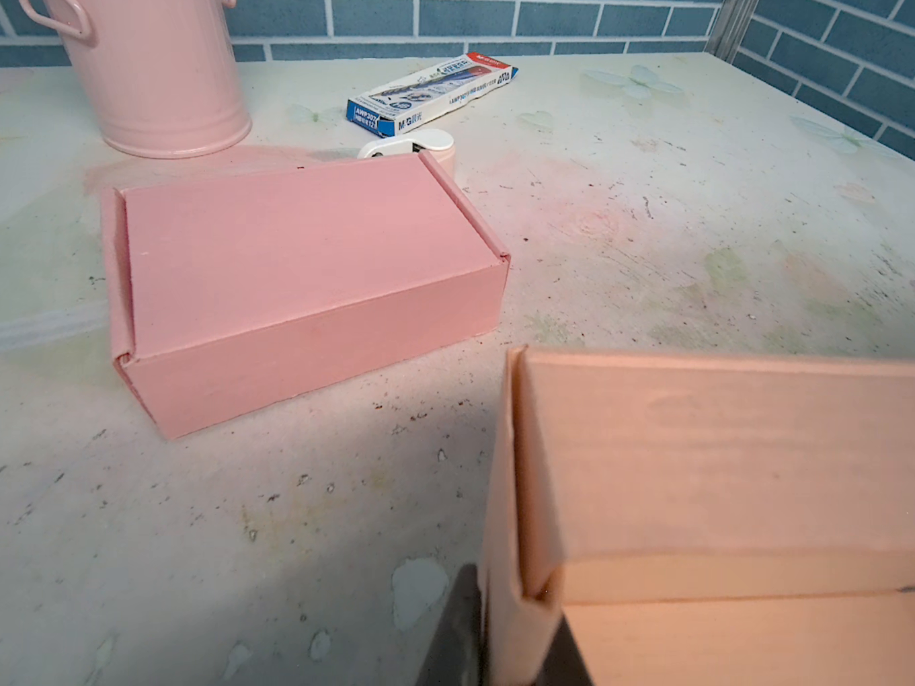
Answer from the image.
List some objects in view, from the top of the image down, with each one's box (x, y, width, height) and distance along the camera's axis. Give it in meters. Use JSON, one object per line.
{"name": "blue white product box", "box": [346, 52, 172, 85], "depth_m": 0.374}
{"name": "white plastic object", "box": [358, 128, 97, 48], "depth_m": 0.314}
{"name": "closed pink cardboard box", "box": [102, 153, 408, 285], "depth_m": 0.173}

